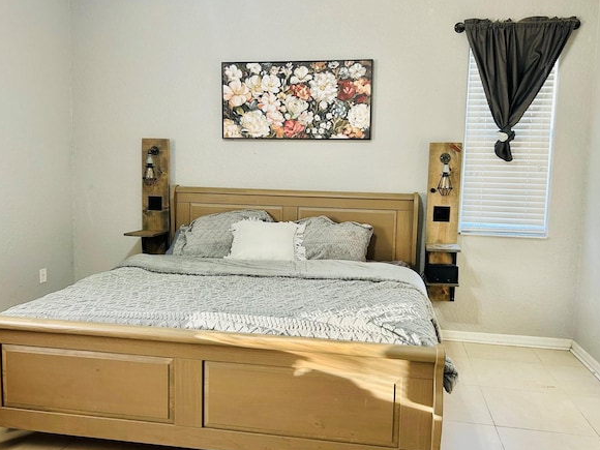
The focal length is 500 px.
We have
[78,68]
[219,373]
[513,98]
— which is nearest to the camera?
[219,373]

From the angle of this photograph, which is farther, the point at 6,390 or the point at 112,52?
the point at 112,52

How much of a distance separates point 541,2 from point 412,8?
2.91 feet

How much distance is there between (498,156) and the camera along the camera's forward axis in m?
3.60

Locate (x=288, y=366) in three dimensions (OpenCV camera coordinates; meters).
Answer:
(-0.05, 0.55, 1.95)

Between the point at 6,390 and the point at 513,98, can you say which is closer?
the point at 6,390

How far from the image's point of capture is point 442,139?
365 cm

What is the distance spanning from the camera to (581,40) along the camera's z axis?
11.2 ft

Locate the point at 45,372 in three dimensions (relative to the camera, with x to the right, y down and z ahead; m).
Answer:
(-1.08, 0.63, 2.13)

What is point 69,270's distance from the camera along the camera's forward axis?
165 inches

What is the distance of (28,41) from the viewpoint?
142 inches

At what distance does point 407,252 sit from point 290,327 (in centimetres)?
187

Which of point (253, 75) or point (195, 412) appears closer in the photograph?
point (195, 412)

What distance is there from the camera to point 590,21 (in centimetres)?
339

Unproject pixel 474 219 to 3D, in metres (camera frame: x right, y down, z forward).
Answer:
(1.31, -0.04, 3.70)

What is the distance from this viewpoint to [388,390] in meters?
1.89

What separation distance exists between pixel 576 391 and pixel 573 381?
0.53ft

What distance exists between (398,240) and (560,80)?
5.25ft

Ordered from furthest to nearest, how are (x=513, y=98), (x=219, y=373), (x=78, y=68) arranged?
(x=78, y=68) > (x=513, y=98) > (x=219, y=373)

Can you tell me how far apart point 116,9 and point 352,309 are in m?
3.22

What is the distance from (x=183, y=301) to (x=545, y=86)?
115 inches

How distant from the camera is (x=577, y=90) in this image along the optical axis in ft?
11.3

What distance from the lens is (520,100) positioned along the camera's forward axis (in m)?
3.48
